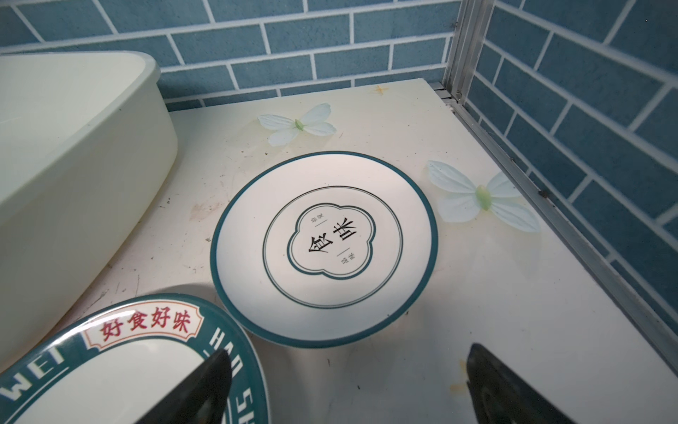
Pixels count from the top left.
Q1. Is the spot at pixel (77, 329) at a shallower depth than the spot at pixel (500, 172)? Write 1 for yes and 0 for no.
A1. 1

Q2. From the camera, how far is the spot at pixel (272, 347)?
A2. 161 mm.

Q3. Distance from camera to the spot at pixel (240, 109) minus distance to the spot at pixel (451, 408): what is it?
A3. 226 mm.

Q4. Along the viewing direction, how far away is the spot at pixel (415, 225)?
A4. 204 mm.

